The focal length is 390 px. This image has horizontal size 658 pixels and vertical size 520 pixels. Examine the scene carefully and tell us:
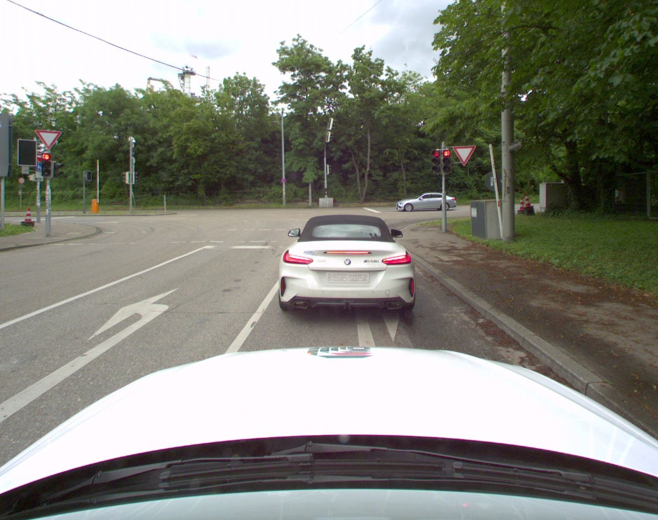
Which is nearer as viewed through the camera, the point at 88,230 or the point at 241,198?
the point at 88,230

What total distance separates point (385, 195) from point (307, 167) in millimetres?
8881

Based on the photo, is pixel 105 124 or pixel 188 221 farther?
pixel 105 124

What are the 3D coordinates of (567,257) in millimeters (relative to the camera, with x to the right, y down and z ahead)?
(4925, -67, 7989)

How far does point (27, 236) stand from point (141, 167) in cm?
3077

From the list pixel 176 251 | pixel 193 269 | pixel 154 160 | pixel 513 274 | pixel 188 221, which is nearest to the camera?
pixel 513 274

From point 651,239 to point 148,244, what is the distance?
14175 mm

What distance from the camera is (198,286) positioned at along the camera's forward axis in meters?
6.90

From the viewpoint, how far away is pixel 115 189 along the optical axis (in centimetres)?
4115

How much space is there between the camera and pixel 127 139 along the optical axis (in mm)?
36571

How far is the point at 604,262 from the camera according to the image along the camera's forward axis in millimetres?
7438

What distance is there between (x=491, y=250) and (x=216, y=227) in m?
13.2

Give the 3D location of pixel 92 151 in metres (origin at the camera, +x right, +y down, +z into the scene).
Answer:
(-23.36, -10.65, 37.20)

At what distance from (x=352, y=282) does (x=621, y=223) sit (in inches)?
505

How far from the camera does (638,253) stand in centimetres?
790

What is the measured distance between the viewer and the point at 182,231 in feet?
58.0

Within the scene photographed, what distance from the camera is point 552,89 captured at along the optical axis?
213 inches

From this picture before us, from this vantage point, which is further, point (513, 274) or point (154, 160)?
point (154, 160)

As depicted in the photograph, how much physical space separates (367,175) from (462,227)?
98.3ft

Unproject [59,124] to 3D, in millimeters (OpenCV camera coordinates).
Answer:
(-30898, -15318, 42756)

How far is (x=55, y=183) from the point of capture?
41964 millimetres

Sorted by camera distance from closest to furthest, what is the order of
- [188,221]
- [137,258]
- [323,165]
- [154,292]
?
[154,292] < [137,258] < [188,221] < [323,165]

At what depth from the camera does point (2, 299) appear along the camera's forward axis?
20.4ft
